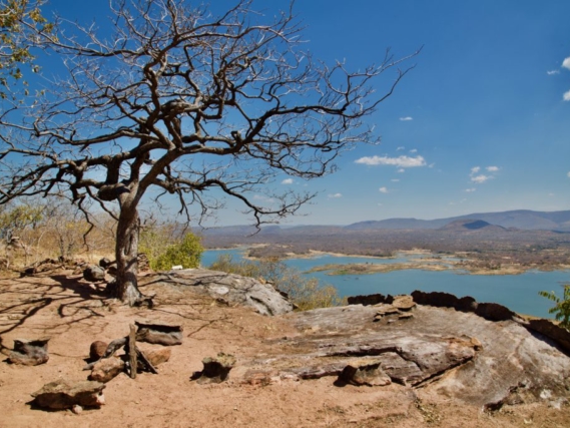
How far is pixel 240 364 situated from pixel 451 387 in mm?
3057

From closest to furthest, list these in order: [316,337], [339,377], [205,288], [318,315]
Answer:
[339,377], [316,337], [318,315], [205,288]

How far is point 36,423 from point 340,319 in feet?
18.3

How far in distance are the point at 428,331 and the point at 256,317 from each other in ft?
13.1

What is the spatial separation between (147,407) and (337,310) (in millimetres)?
5091

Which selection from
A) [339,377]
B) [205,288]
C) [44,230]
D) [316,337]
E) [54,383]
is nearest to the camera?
[54,383]

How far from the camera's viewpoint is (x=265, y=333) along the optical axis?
7.41 meters

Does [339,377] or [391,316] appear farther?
[391,316]

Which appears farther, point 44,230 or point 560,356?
point 44,230

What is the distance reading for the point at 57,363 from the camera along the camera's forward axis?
4.92 m

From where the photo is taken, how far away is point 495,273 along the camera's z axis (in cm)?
7990

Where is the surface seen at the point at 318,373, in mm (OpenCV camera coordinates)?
(462, 2253, 4940)

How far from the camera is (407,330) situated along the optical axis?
6474mm

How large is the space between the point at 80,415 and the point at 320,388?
9.26ft

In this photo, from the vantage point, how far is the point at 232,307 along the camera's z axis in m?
9.21

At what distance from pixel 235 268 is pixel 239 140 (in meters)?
17.2

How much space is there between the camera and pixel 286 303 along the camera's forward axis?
402 inches

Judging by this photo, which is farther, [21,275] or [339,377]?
[21,275]

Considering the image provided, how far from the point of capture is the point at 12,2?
547 centimetres

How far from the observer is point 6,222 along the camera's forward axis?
14926 mm

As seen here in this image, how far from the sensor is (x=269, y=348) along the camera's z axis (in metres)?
6.36

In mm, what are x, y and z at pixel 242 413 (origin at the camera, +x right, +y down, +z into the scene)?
(-487, 2289, 3982)

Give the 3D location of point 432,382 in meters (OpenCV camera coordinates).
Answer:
(2.08, 2.39, 5.01)
